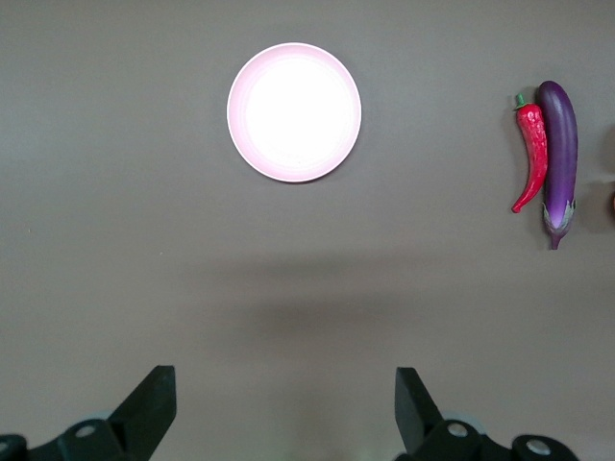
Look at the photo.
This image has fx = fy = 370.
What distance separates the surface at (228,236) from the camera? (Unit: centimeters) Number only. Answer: 59.3
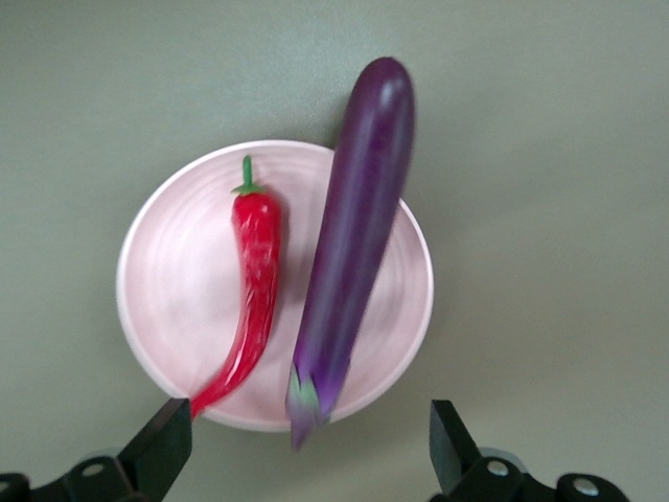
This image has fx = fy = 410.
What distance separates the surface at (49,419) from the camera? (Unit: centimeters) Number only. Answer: 29.0
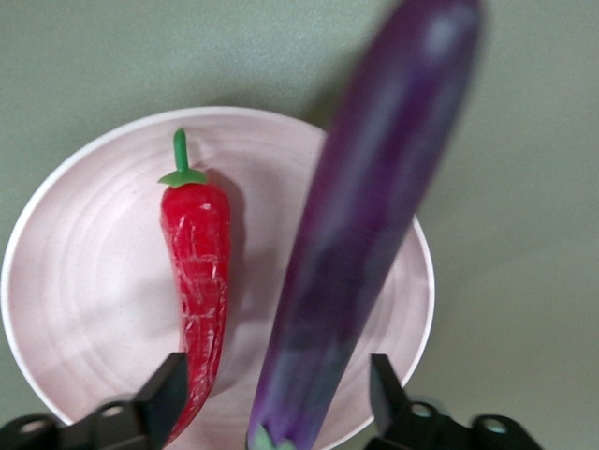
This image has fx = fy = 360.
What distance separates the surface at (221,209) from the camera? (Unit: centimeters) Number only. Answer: 15.4
